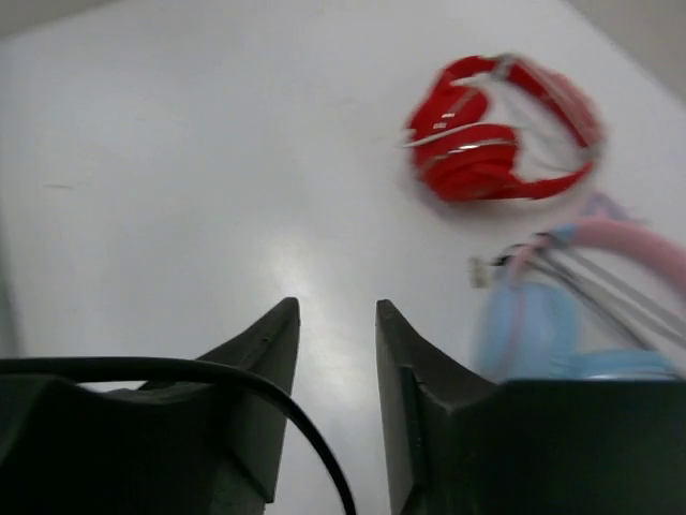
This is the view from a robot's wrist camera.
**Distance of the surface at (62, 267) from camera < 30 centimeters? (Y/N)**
N.

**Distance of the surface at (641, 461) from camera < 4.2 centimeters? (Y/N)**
Y.

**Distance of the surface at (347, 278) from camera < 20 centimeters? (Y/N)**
N.

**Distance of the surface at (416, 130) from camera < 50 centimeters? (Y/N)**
Y.

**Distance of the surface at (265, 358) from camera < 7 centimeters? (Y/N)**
N.

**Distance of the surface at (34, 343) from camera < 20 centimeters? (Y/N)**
N.

